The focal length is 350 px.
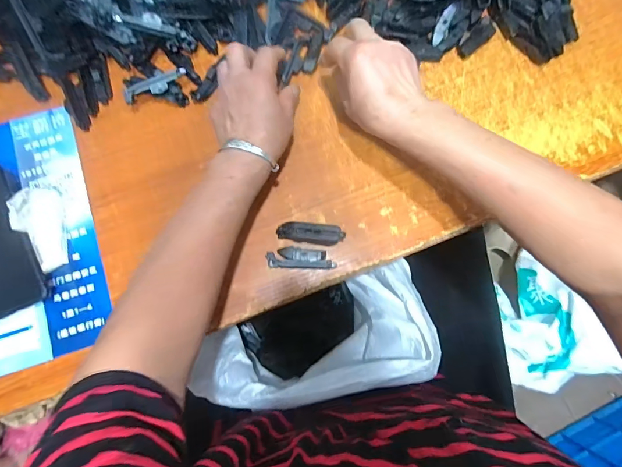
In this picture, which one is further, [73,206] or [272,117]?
[73,206]

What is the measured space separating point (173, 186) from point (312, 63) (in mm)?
222

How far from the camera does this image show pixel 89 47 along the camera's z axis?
1.352 feet

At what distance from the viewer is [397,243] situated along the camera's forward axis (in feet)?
1.294

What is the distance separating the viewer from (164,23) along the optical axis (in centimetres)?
39.7

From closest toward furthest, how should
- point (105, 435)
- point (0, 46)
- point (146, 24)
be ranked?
point (105, 435)
point (146, 24)
point (0, 46)

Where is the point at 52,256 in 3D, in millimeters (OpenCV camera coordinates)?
(-283, 25, 384)

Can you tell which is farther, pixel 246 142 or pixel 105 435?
pixel 246 142

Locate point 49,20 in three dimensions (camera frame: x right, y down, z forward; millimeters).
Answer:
(-294, -240, 395)

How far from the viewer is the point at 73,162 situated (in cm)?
41.5

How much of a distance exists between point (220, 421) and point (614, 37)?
69.7cm

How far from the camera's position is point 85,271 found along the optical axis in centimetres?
38.8

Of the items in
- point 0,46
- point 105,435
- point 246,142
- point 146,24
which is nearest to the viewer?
point 105,435

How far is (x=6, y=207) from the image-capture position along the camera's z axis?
369 millimetres

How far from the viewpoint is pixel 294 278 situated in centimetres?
38.7

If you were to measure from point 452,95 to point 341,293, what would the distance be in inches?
12.76

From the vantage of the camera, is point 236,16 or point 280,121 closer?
point 280,121

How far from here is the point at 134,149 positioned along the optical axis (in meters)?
0.415

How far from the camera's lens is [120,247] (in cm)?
39.4

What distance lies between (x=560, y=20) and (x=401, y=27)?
7.52 inches

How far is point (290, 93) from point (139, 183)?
0.201 metres

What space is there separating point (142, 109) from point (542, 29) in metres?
0.488

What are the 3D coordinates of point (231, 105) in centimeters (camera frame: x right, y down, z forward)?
(-7.8, -12.7, 34.8)
